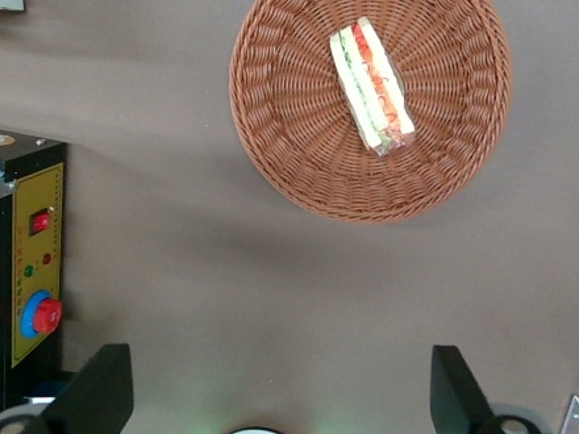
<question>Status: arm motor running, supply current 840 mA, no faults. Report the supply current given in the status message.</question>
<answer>The supply current is 840 mA.</answer>
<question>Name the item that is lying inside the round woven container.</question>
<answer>A wrapped sandwich</answer>
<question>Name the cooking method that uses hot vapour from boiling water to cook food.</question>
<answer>Steaming</answer>
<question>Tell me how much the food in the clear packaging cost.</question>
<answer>Can't tell from the photo</answer>
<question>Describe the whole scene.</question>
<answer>A brown wicker basket with a wrapped sandwich in it sits on a plain grey surface. At the left is a black and yellow box with a large red button on a blue base. Two dark gripper fingers show at the bottom edge.</answer>
<question>Let me know the depth of the surface at (416,79). Report lengths in centimetres.</question>
<answer>54.9 cm</answer>
<question>The sandwich near (373,90) — depth in centimetres?</question>
<answer>48.0 cm</answer>
<question>When you look at this photo, can you tell me which of the two, the surface at (382,366) or the basket near (294,144), is positioned farther away from the camera that took it?</question>
<answer>the surface at (382,366)</answer>
<question>Give the depth of the surface at (128,400) relative to the camera. Report lengths in centimetres.</question>
<answer>15.2 cm</answer>
